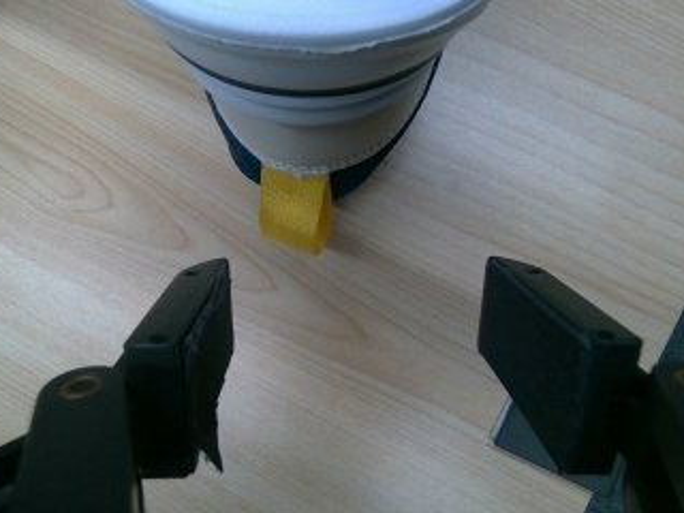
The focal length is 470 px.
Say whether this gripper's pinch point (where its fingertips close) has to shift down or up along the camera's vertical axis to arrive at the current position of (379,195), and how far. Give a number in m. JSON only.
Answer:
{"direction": "up", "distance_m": 0.031}

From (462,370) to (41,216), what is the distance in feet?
0.598

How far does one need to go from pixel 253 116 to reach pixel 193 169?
0.317 ft

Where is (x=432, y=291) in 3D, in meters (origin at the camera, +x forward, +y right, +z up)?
(0.183, 0.035, -0.014)

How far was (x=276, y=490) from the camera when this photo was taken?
0.179m

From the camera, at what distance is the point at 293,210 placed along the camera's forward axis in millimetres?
144

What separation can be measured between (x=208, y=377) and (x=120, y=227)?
0.428ft

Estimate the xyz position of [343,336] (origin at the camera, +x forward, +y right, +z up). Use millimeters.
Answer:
(183, 0, -31)

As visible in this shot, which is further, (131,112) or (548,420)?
(131,112)

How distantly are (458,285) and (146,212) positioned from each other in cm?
12.9

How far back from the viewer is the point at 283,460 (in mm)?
180

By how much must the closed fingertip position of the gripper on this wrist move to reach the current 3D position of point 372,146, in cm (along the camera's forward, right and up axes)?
(1.4, 0.5, 3.6)

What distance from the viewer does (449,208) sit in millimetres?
185

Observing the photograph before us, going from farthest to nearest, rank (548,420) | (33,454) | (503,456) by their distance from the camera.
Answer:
1. (503,456)
2. (548,420)
3. (33,454)

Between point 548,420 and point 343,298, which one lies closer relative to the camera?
point 548,420

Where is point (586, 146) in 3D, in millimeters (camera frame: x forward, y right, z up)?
(186, 95, 43)

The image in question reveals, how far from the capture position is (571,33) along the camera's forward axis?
188 millimetres

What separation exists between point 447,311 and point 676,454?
12.5 centimetres

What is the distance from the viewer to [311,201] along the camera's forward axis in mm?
141

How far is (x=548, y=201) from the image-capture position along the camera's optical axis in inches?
7.27

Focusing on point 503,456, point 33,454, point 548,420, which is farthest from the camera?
point 503,456

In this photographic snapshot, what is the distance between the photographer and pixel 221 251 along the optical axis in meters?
0.185

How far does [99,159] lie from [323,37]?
0.157 metres

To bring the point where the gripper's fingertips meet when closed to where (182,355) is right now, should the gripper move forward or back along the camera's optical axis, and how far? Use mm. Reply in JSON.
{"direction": "back", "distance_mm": 44}

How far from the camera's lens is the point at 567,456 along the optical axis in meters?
0.076

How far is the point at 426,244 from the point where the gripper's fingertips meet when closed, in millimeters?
79

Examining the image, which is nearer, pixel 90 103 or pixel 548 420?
pixel 548 420
